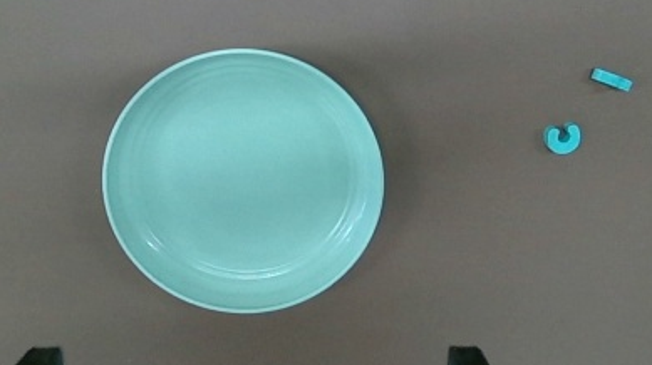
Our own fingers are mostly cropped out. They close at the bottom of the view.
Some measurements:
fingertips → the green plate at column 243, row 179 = 0.32 m
